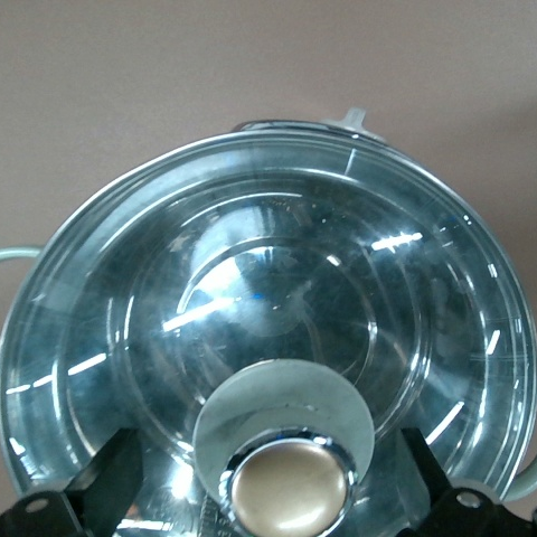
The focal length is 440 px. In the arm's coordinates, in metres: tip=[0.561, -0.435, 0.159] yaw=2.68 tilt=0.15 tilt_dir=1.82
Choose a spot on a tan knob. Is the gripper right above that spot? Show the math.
Tan knob: at (288, 492)
Where the gripper would land: (270, 437)
Error right in the picture ≈ 0.005 m
Error up in the picture ≈ -0.003 m
Picture right, in the arm's axes = (cos(yaw), sin(yaw)) = (cos(2.68), sin(2.68)) = (-0.895, 0.445)
Picture up, in the arm's axes = (-sin(yaw), cos(yaw)) = (-0.445, -0.895)
Move = error right × picture right + error up × picture up = 0.005 × (-0.895, 0.445) + (-0.003) × (-0.445, -0.895) = (-0.003, 0.005) m
New position = tip + move = (0.561, -0.435) + (-0.003, 0.005) = (0.558, -0.430) m
Length of the move = √((-0.003)² + 0.005²) = 0.006 m
Lined up (within 0.02 m)? 0.006 < 0.02, so yes
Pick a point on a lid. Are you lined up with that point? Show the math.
Lid: at (267, 241)
Where the gripper would land: (270, 437)
Error right in the picture ≈ 0.004 m
Error up in the picture ≈ 0.062 m
Picture right, in the arm's axes = (cos(yaw), sin(yaw)) = (cos(2.68), sin(2.68)) = (-0.895, 0.445)
Picture up, in the arm's axes = (-sin(yaw), cos(yaw)) = (-0.445, -0.895)
Move = error right × picture right + error up × picture up = 0.004 × (-0.895, 0.445) + 0.062 × (-0.445, -0.895) = (-0.031, -0.054) m
New position = tip + move = (0.561, -0.435) + (-0.031, -0.054) = (0.530, -0.489) m
Length of the move = √((-0.031)² + (-0.054)²) = 0.062 m
Lined up (within 0.02 m)? 0.062 ≥ 0.02, so no
